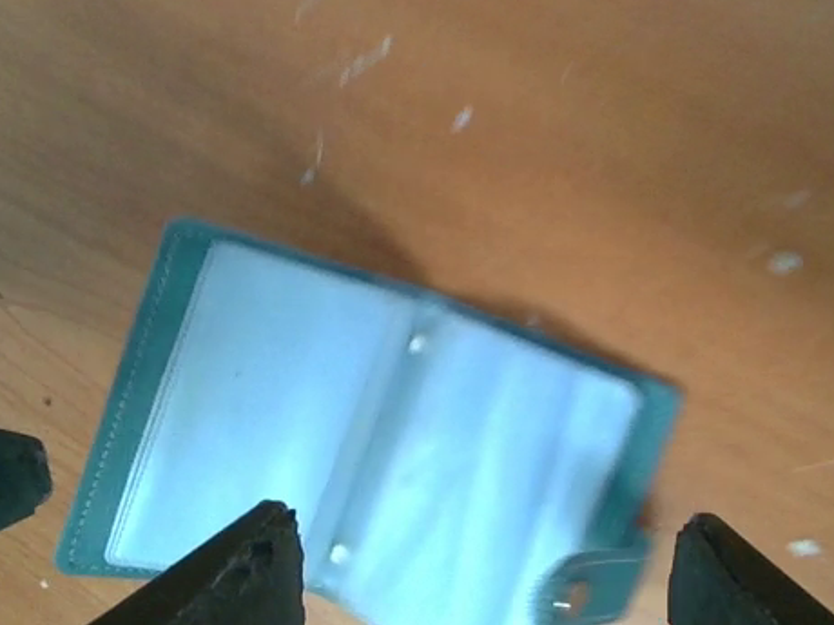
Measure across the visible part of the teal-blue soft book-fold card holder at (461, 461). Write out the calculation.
Real size ≈ 17.5 cm
Edge pixels: (112, 390), (648, 552)
Apparent size = √((648 - 112)² + (552 - 390)²) = 560 px
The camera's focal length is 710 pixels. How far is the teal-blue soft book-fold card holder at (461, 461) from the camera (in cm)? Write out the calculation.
Distance = focal length · real size / apparent size = 710 · 17.5 / 560 = 22.2 cm
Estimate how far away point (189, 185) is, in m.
0.24
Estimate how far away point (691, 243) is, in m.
0.20
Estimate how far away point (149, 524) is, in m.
0.23
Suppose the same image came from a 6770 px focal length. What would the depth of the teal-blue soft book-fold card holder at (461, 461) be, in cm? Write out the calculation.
Distance = focal length · real size / apparent size = 6770 · 17.5 / 560 = 211.6 cm
